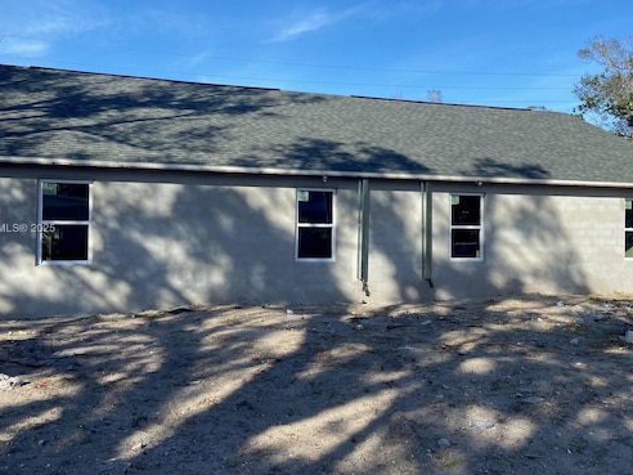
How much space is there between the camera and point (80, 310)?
10901 millimetres

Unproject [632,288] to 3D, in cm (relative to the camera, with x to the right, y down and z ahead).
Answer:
(782, 127, 1479)

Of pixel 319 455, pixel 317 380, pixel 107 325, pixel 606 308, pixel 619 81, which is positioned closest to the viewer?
pixel 319 455

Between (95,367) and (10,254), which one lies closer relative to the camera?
(95,367)

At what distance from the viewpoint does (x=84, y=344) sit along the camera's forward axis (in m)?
8.67

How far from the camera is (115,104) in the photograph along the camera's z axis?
45.5 ft

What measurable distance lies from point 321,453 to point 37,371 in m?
4.12

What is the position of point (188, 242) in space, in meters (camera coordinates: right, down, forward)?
(-2.53, 0.10, 11.54)

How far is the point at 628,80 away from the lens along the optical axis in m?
27.6

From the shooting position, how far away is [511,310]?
11800mm

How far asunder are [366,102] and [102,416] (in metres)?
13.9

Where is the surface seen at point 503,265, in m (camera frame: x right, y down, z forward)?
(4.34, 0.65, 13.78)

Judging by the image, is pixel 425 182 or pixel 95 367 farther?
pixel 425 182

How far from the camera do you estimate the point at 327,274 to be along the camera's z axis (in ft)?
40.9

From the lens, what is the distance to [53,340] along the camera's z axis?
890 cm

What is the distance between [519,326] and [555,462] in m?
5.51

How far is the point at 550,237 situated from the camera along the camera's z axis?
14.1 m

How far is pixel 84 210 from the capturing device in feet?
36.0

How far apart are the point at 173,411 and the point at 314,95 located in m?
13.2

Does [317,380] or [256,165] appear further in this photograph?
[256,165]

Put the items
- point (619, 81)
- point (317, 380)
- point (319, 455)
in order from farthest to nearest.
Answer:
1. point (619, 81)
2. point (317, 380)
3. point (319, 455)

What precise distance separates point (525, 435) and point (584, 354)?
332 cm

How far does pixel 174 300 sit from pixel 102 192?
249 cm
